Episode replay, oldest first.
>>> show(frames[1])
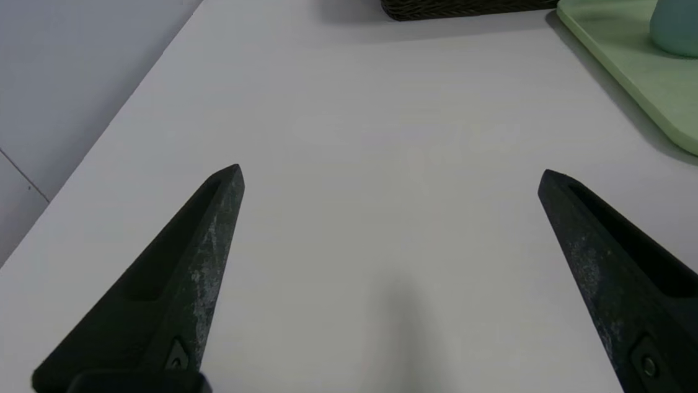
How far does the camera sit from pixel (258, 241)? About 0.240 m from the camera.
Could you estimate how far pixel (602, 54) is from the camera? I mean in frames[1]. Maybe 0.321 m.
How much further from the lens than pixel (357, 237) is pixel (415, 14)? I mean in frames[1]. 0.198 m more distance.
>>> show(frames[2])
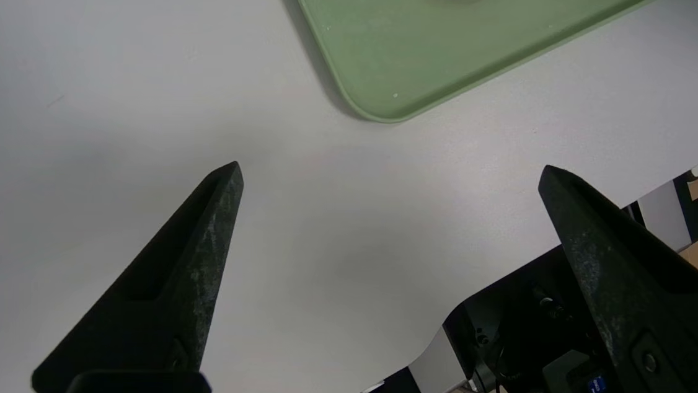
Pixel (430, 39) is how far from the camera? 0.258 m, roughly.
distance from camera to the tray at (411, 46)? Its depth is about 0.256 m.
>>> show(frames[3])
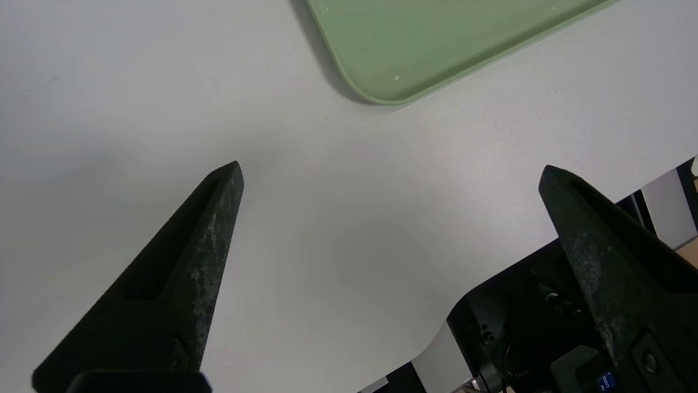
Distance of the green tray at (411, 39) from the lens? It's roughly 0.252 m from the lens.
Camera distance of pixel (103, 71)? That's 0.224 m.
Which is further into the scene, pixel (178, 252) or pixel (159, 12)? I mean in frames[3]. The farther one is pixel (159, 12).
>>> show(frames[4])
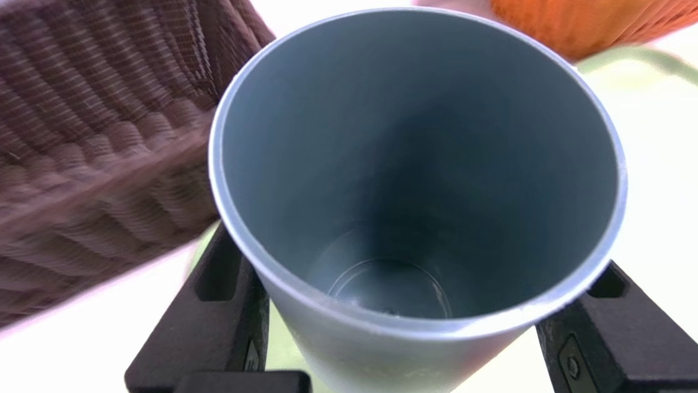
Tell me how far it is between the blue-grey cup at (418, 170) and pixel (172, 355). It's about 0.087 m.
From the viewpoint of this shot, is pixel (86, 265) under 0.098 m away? nope
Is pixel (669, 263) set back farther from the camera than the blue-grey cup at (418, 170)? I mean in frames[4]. yep
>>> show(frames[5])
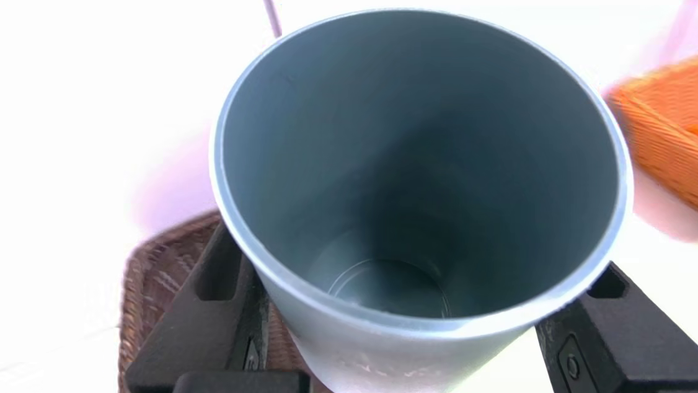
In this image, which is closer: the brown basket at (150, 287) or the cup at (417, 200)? The cup, it seems.
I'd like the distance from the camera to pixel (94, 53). 0.255 m or so.
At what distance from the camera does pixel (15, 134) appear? Roughly 0.270 m.
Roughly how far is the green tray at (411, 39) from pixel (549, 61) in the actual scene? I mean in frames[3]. Approximately 0.104 m.
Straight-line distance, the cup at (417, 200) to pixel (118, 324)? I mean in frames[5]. I'd say 0.419 m.
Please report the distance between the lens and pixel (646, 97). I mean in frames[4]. The camera is 0.287 m from pixel (646, 97).
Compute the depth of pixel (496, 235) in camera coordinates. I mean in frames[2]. Approximately 0.291 m.
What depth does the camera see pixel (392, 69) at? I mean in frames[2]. About 0.256 m.
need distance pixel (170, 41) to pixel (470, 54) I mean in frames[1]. Best guess: 0.357 m.
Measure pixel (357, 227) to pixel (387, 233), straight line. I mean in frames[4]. approx 0.013 m
